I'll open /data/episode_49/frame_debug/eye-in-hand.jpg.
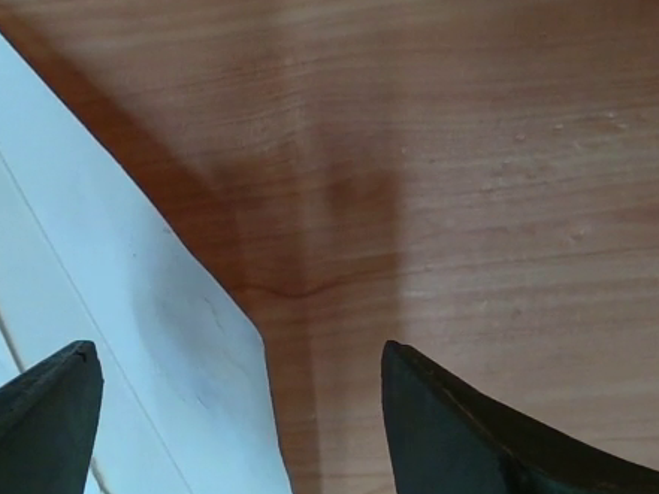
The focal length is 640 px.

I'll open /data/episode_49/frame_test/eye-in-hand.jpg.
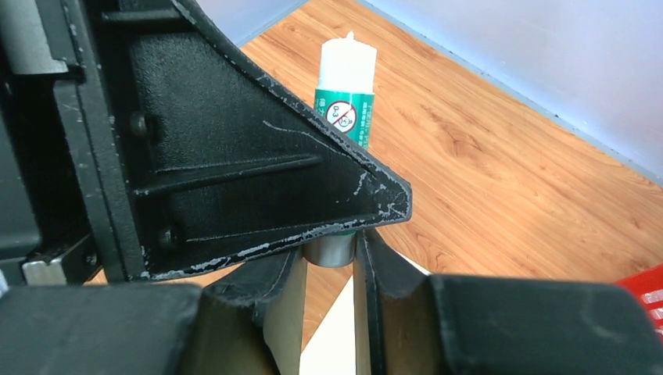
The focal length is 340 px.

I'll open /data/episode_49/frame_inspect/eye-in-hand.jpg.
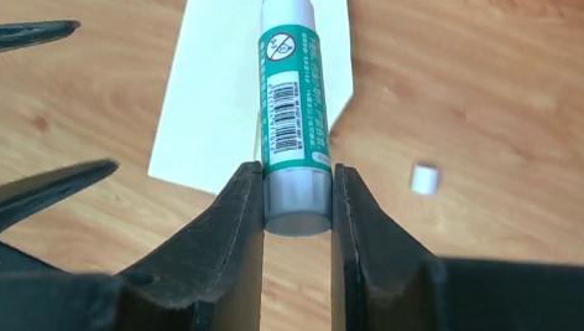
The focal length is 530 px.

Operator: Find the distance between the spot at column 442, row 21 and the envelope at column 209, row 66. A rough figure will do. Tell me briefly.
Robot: 202 millimetres
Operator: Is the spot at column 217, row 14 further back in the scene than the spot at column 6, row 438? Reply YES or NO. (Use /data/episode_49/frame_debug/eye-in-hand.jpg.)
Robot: YES.
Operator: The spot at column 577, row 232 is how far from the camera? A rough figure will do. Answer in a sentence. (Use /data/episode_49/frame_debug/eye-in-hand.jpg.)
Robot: The camera is 185 millimetres from the spot at column 577, row 232.
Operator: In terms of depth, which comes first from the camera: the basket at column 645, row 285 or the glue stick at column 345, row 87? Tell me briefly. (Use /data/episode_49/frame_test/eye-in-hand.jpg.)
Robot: It looks like the glue stick is nearer.
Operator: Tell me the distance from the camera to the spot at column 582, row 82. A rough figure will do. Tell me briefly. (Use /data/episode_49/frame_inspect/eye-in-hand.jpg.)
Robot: I'd estimate 421 millimetres.
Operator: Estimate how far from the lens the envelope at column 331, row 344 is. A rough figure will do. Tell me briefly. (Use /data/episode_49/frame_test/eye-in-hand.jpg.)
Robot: That's 423 millimetres.
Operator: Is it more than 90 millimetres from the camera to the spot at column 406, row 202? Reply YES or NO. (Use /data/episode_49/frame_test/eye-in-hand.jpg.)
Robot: YES.
